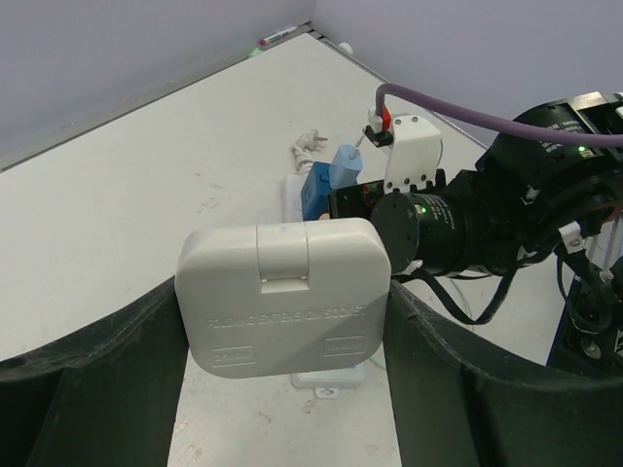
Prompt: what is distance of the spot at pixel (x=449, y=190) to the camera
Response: 29.7cm

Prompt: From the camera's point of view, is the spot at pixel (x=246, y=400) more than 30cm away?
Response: yes

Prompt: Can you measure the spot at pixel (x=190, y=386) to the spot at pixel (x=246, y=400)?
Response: 6.1cm

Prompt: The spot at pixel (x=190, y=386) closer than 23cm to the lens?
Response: no

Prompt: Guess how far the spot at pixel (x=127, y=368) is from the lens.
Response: 8.8cm

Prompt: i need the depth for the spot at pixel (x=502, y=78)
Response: 83.0cm

